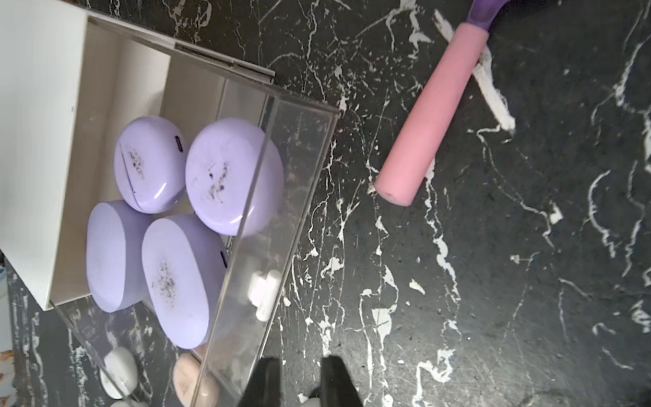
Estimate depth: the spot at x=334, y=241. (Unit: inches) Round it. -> 10
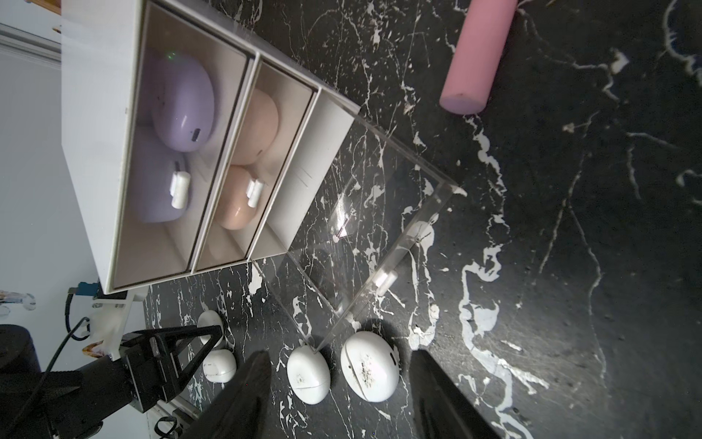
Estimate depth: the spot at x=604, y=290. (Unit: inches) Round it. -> 5
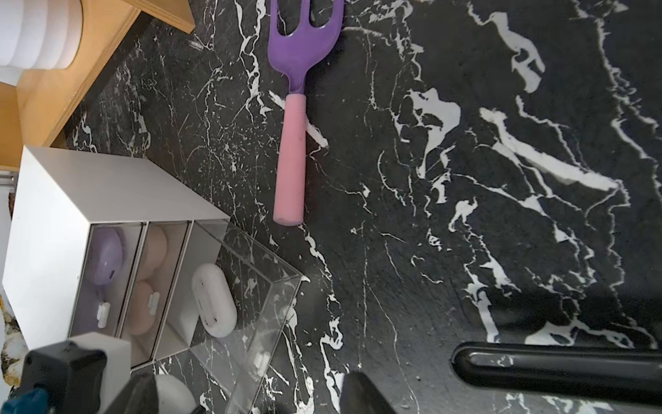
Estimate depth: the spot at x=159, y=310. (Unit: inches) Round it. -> 13
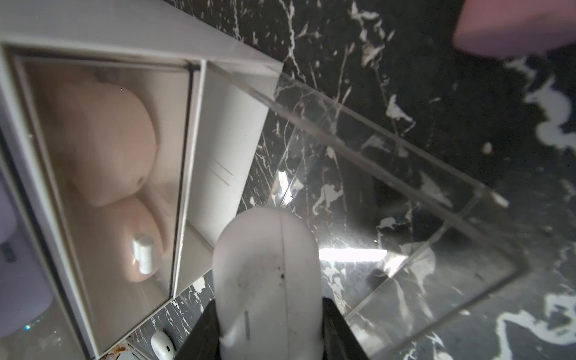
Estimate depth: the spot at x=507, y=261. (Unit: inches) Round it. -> 4
